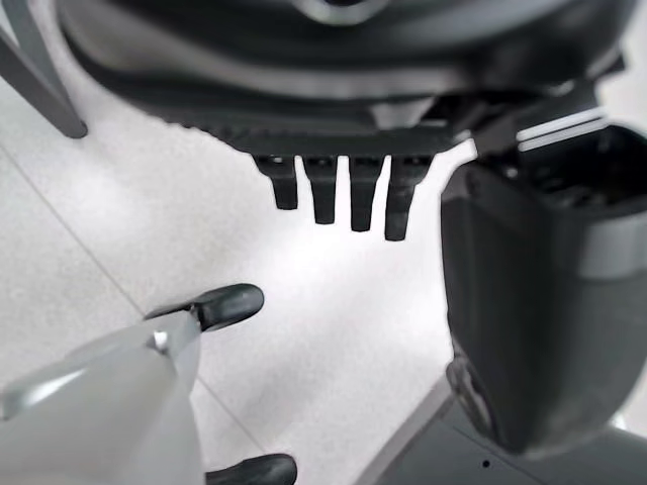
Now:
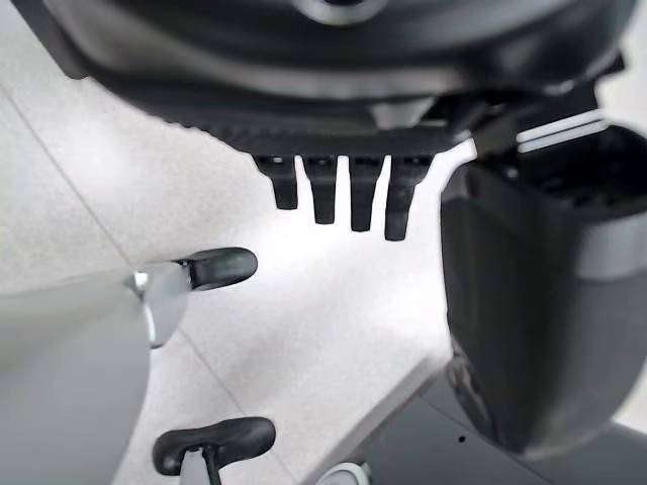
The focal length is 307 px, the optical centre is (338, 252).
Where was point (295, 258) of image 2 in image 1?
[301, 288]
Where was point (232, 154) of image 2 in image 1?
[230, 193]
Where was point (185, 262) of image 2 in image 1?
[193, 305]
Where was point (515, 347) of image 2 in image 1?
on the gripper
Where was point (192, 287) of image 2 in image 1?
[201, 330]
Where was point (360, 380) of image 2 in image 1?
[378, 406]
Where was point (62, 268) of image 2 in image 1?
[75, 322]
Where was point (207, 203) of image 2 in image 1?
[210, 244]
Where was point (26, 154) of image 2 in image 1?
[34, 215]
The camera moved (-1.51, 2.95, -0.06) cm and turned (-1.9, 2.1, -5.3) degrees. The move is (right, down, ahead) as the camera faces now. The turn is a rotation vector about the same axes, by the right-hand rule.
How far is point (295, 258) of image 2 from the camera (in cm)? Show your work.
Match in image 1: (301, 288)
Lens distortion: small
Corrected for the turn = (301, 288) rotated by (1.9, -2.1, 5.3) degrees = (287, 274)
Shift in y = 274 - 258 = 16 px
Pixels from centre = 274 - 252 = 22 px
Depth = (focal length × move down - pixels from centre × move ahead) / shift = (307 × 2.95 - 22 × (-0.06)) / 16 = (905.65 - (-1.32)) / 16 = 906.97 / 16 = 56.7 cm
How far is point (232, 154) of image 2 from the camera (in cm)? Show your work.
Match in image 1: (230, 193)
Lens distortion: small
Corrected for the turn = (230, 193) rotated by (1.9, -2.1, 5.3) degrees = (223, 171)
Shift in y = 171 - 154 = 17 px
Pixels from centre = 171 - 252 = -81 px
Depth = (focal length × move down - pixels from centre × move ahead) / shift = (307 × 2.95 - (-81) × (-0.06)) / 17 = (905.65 - 4.86) / 17 = 900.79 / 17 = 53.0 cm
